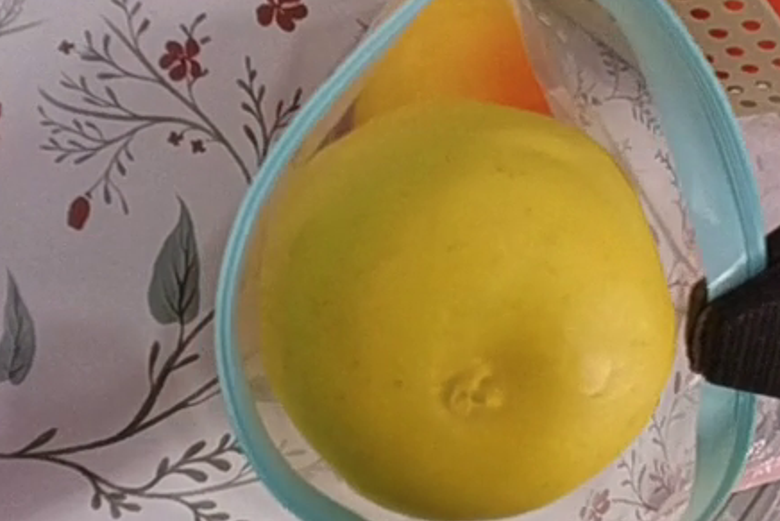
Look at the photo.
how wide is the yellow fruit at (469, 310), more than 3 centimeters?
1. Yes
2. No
1
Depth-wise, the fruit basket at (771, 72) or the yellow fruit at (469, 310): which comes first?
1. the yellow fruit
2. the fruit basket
1
